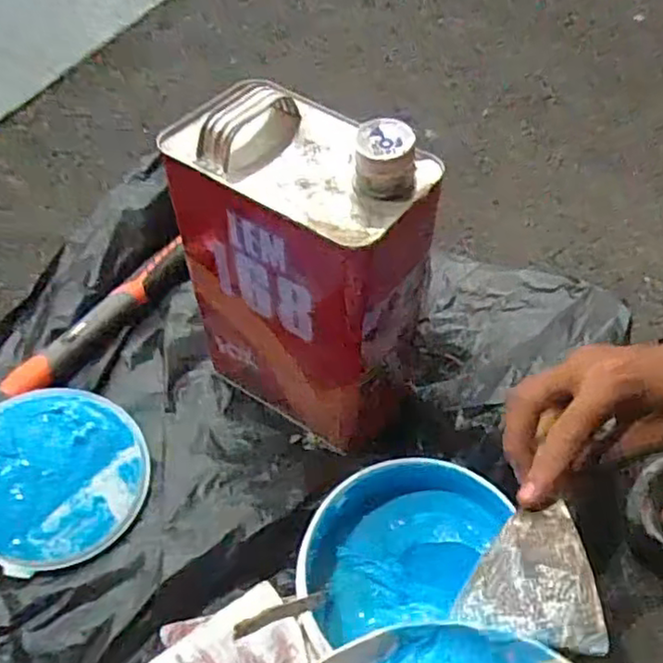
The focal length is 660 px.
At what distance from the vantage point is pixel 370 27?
97.3 centimetres

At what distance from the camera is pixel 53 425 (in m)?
0.54

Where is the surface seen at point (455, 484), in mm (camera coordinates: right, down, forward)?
(83, 103, 432)

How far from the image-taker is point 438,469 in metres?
0.43

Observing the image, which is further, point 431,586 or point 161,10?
point 161,10

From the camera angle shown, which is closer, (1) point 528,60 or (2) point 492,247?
(2) point 492,247

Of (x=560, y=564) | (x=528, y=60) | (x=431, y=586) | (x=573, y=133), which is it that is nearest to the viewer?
(x=560, y=564)

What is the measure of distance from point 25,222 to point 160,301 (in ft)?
0.68

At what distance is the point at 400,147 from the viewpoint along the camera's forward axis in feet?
1.31

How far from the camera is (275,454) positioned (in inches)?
21.69

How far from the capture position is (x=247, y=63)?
36.65 inches

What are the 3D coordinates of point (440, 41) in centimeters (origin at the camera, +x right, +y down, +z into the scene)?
(16.0, -41.6, 96.8)

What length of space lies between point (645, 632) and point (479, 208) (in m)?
0.47

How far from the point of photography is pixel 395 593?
0.41 metres

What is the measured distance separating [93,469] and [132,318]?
0.16m

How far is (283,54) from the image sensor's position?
0.94 metres

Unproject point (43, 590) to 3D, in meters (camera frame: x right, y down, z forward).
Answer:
(-0.210, 0.191, 0.494)

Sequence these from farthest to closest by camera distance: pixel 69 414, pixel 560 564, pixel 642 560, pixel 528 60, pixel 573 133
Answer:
pixel 528 60 > pixel 573 133 > pixel 69 414 > pixel 642 560 > pixel 560 564

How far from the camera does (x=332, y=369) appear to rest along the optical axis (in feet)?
1.61

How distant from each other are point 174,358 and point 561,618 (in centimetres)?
41.5

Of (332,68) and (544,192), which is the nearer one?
(544,192)

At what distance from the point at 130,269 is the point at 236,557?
307 millimetres

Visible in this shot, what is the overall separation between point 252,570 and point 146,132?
0.55 metres
